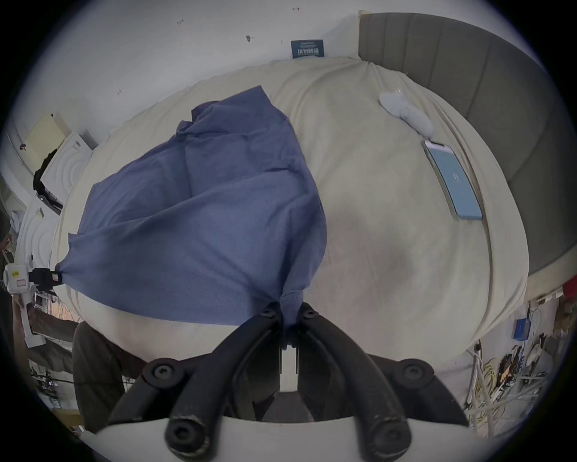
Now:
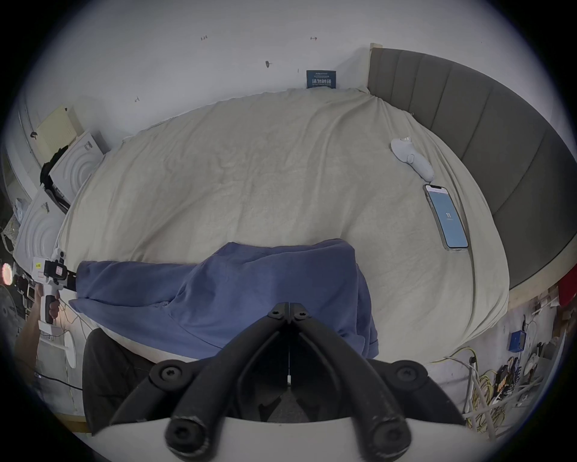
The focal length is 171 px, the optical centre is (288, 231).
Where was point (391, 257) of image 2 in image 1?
[380, 226]
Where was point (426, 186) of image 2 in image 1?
[426, 142]
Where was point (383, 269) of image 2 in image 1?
[367, 243]
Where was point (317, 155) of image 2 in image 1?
[288, 112]
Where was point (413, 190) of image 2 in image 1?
[408, 145]
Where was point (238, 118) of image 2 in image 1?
[213, 91]
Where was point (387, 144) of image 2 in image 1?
[375, 100]
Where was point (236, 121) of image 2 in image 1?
[210, 94]
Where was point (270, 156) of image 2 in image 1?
hidden
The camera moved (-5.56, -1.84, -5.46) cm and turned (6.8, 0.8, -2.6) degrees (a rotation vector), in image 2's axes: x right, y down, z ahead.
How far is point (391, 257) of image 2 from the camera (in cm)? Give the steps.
In image 1: (380, 226)
Lens distortion: too large to triangulate
Estimated depth ≈ 21.3 cm
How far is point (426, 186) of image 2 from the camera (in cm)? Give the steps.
In image 1: (426, 142)
Lens distortion: too large to triangulate
Estimated depth ≈ 26.8 cm
